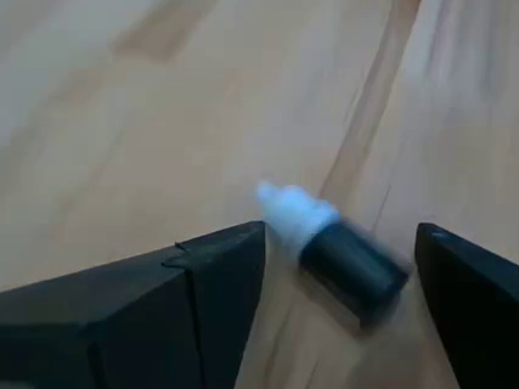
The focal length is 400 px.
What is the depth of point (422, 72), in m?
0.16
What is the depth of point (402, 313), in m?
0.10
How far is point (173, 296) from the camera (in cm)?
6.4
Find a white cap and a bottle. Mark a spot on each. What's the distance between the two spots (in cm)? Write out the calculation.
White cap: at (297, 214), depth ≈ 11.3 cm
Bottle: at (332, 249), depth ≈ 10.3 cm
Gap in the image plane ≈ 1.3 cm
Depth gap = 11.3 - 10.3 = 1.0 cm
Straight-line distance = √(gap in the image plane² + depth gap²) = √(1.3² + 1.0²) = 1.6 cm
